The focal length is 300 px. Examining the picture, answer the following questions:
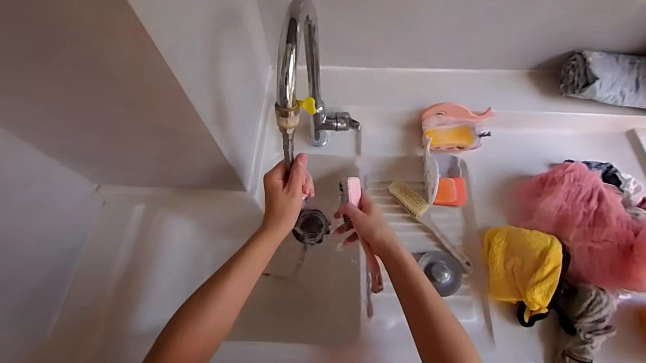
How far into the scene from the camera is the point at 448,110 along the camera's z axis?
2.200 ft

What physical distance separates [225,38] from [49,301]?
0.565 metres

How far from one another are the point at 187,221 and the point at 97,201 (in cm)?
18.2

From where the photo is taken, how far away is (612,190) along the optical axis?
563mm

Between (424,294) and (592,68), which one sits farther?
(592,68)

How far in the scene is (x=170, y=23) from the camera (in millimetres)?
318

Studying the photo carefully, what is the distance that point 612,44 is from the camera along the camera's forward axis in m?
0.670

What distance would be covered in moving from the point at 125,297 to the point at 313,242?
1.440 feet

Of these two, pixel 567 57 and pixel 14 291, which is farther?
pixel 567 57

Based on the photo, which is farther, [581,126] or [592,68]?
[581,126]

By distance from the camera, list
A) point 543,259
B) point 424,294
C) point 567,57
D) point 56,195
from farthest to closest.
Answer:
point 567,57 > point 56,195 > point 543,259 > point 424,294

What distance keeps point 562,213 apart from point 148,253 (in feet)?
2.690

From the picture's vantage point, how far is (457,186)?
2.077 feet

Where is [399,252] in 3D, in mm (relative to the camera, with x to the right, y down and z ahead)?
(121, 111, 473)

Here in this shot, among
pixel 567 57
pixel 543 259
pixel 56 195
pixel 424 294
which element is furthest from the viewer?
pixel 567 57

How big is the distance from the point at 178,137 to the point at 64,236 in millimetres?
351

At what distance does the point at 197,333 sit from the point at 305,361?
0.226m

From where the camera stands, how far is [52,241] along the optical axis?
0.578 m

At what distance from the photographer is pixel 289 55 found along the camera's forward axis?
0.354 metres

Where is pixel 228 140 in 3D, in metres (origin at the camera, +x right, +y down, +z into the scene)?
(-0.151, -0.066, 0.491)

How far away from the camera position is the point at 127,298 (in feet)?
2.001

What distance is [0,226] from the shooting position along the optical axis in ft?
1.660

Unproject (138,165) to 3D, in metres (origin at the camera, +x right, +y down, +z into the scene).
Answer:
(-0.468, -0.041, 0.787)
